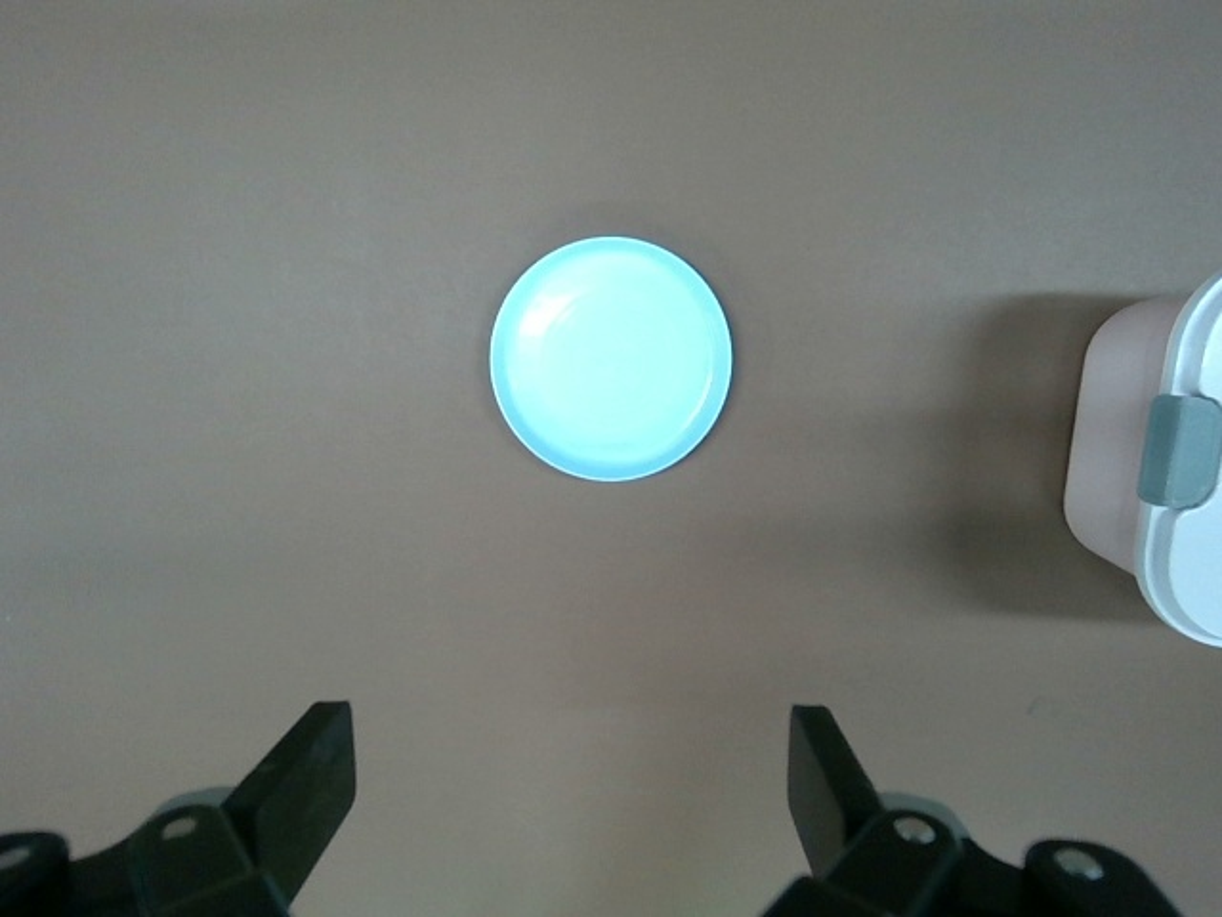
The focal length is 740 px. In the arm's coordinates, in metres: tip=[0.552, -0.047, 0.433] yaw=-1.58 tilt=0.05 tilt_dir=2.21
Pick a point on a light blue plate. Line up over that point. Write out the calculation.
Light blue plate: at (613, 362)
Going straight down, the gripper lands at: (626, 480)
Error right in the image ~ -0.007 m
Error up in the image ~ 0.094 m
Image right, in the arm's axes = (cos(yaw), sin(yaw)) = (cos(-1.58), sin(-1.58)) = (-0.009, -1.000)
Image up, in the arm's axes = (-sin(yaw), cos(yaw)) = (1.000, -0.009)
Move = error right * image right + error up * image up = -0.007 * (-0.009, -1.000) + 0.094 * (1.000, -0.009) = (0.094, 0.006) m
Goal = tip + move = (0.552, -0.047) + (0.094, 0.006) = (0.646, -0.041) m
Length of the move = sqrt(0.094**2 + 0.006**2) = 0.094 m
Lined up already (within 0.02 m)? 0.094 >= 0.02, so no
